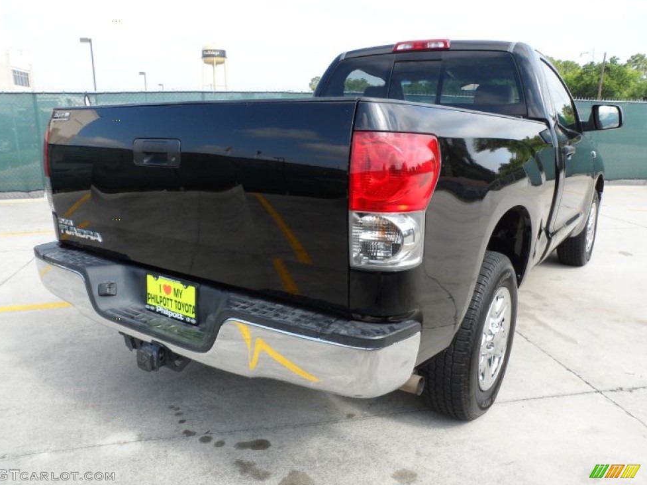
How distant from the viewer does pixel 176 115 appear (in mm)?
2262

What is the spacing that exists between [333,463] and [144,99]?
9435 millimetres

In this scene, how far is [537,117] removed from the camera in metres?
3.37

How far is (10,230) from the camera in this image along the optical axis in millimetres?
7309

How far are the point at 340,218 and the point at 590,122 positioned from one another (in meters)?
3.31

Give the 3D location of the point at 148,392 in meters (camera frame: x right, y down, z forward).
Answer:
(-0.99, 0.85, 3.01)

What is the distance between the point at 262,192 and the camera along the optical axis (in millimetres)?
2041

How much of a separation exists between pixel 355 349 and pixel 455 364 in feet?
2.54

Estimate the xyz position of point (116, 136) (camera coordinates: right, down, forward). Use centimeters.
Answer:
(-96, -49, 247)

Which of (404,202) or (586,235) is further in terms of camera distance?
(586,235)

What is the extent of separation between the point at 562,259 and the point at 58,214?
478 cm

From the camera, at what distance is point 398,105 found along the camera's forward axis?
1889 mm

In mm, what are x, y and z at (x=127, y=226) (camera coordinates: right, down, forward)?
(-940, -76, 2545)

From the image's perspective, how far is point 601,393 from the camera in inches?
119

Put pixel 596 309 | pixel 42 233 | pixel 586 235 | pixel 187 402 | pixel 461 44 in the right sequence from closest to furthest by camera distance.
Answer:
pixel 187 402, pixel 461 44, pixel 596 309, pixel 586 235, pixel 42 233

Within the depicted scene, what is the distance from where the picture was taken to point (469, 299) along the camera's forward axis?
2273 millimetres

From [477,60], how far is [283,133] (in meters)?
2.16

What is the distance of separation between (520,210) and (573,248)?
300 cm

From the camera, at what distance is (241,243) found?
2.15 m

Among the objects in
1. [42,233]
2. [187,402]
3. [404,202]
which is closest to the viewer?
[404,202]

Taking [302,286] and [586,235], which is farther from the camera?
[586,235]

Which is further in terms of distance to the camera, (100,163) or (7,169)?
(7,169)

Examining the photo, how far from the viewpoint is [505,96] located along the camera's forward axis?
3498 mm
